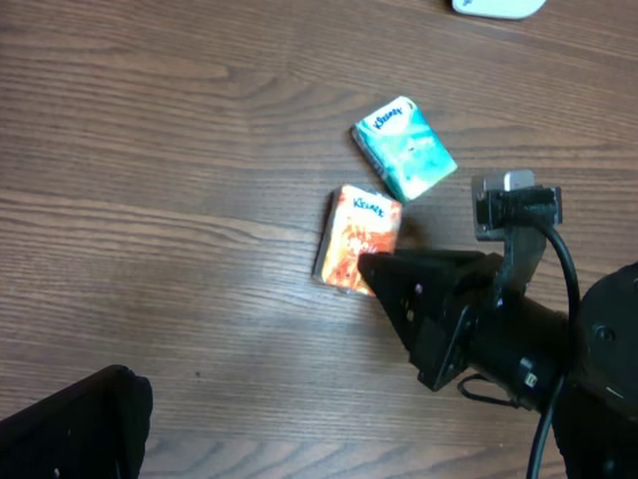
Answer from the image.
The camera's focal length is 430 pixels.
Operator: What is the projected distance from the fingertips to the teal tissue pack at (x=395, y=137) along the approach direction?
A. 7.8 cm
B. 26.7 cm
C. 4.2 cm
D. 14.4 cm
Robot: B
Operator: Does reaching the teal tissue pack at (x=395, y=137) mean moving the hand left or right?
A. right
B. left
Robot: A
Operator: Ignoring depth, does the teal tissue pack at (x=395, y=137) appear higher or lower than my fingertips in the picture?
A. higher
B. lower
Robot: A
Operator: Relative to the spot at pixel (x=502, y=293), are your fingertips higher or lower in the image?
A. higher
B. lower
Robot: B
